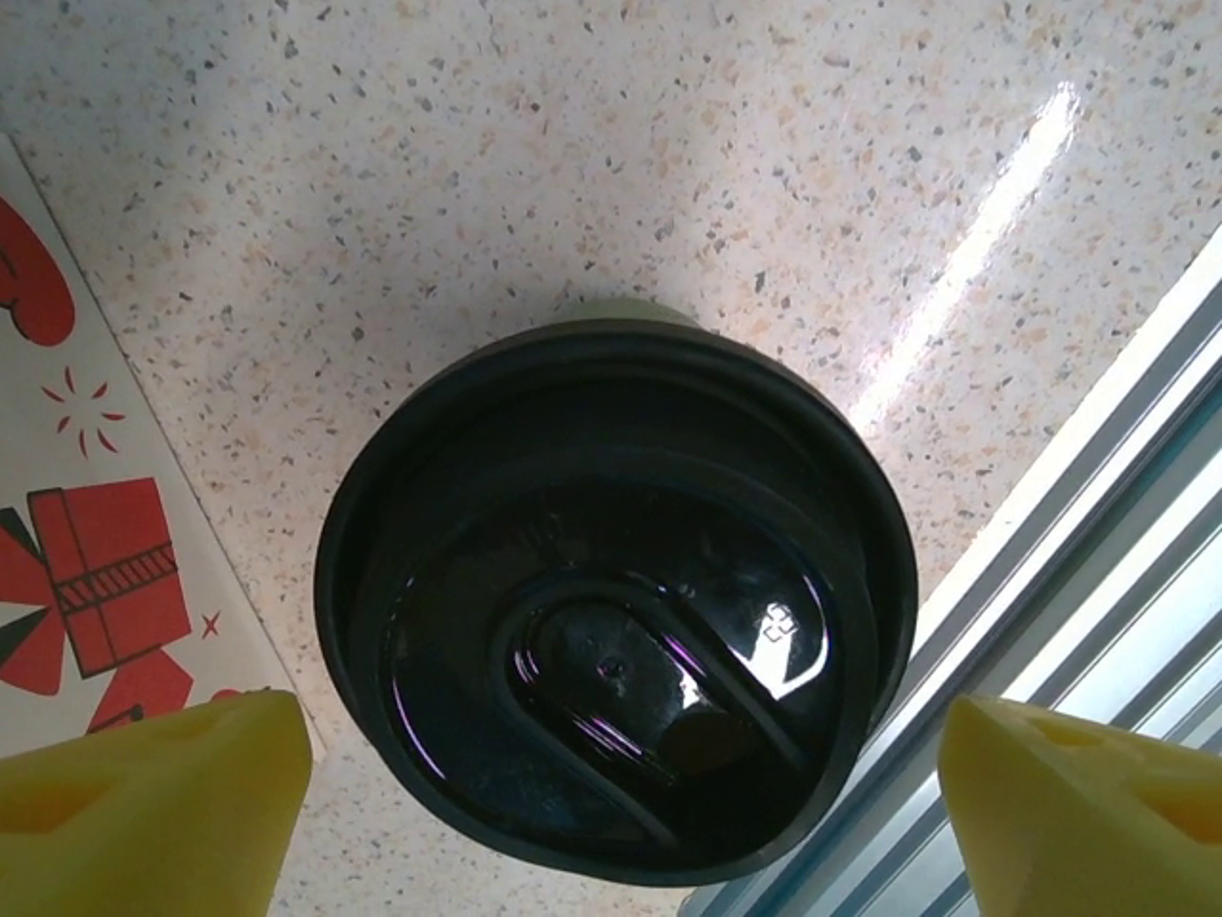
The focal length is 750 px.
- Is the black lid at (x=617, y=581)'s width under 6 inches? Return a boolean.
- true
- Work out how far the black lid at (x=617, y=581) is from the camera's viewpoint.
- The black lid at (x=617, y=581) appears at a camera distance of 3.8 inches.
